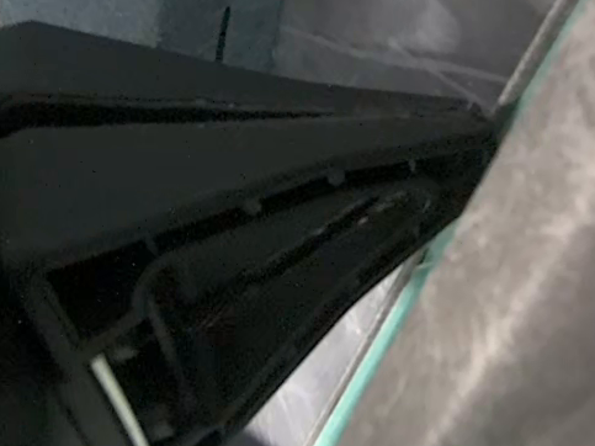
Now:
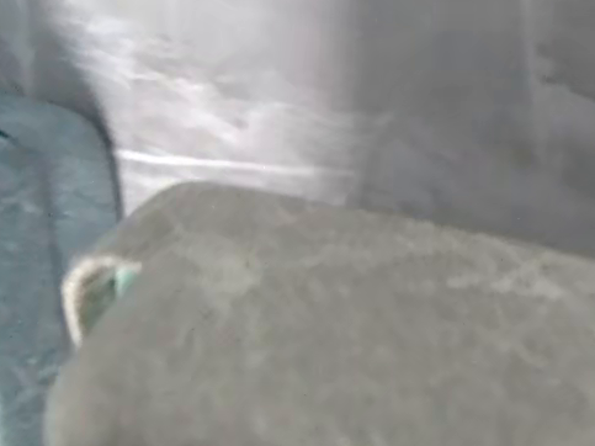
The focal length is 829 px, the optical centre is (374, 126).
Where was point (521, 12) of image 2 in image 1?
out of view
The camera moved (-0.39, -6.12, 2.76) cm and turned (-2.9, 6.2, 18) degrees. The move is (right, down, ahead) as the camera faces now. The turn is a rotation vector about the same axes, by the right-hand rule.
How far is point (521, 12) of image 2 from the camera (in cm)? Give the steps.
Same point in image 1: out of view, so can't triangulate
Estimated depth ≈ 10.9 cm
